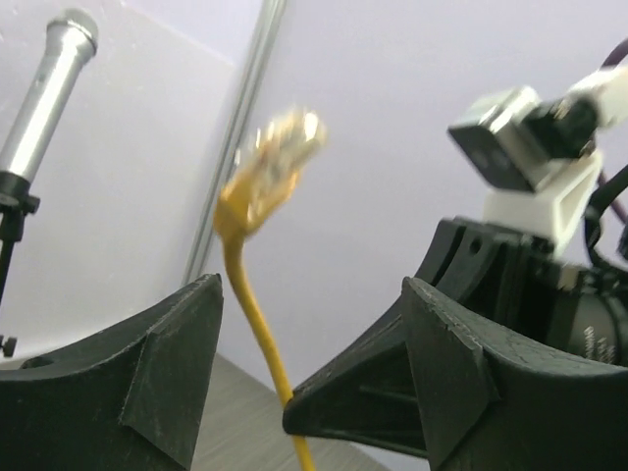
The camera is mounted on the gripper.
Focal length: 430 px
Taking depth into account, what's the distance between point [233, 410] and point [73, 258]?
37.7 cm

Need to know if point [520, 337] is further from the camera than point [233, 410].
No

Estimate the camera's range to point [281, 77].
87.4 cm

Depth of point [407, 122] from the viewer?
74.3 cm

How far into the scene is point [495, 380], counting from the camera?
7.3 cm

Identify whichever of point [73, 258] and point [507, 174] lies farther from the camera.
Point [73, 258]

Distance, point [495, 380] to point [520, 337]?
2.1 cm

